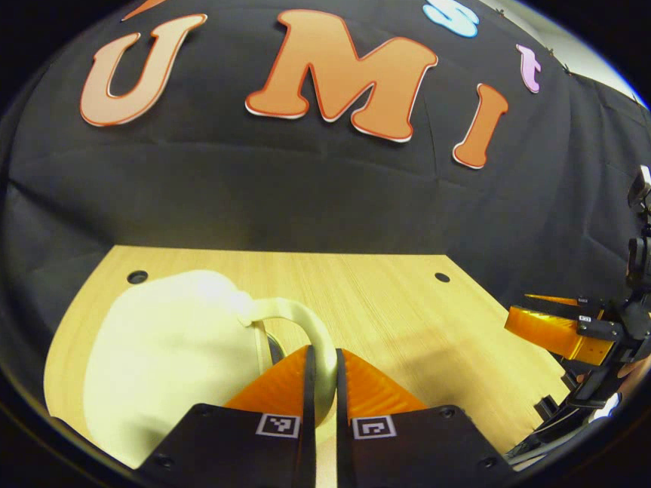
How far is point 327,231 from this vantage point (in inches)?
27.39

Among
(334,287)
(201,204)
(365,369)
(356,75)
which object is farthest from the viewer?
(334,287)

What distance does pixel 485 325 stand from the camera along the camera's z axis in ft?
1.828

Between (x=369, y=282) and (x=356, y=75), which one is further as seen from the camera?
(x=369, y=282)

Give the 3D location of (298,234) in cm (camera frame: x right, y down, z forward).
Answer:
(-7.7, -2.9, 67.6)

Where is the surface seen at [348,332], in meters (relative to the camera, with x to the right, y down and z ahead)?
(0.051, 0.220, 0.497)

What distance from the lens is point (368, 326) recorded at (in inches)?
20.57

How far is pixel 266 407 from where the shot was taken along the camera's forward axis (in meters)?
0.072

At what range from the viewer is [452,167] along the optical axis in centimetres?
62.3

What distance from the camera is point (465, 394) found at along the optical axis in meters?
0.346

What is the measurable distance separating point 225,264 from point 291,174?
0.325 metres

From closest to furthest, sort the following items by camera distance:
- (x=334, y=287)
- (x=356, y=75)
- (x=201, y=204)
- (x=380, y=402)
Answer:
(x=380, y=402) → (x=356, y=75) → (x=201, y=204) → (x=334, y=287)

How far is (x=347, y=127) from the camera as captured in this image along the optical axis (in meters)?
0.488

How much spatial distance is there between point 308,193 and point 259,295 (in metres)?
0.308

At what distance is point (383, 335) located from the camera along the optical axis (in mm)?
502

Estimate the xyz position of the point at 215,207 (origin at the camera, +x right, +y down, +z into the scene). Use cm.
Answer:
(-27.0, -10.3, 54.2)

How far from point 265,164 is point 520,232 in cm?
86.7

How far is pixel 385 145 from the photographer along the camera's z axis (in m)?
0.542

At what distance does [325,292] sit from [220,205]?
362mm

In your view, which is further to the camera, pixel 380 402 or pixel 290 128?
pixel 290 128

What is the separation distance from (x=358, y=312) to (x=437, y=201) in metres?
0.474

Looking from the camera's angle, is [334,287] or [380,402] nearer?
[380,402]

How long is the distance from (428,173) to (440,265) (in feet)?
1.295
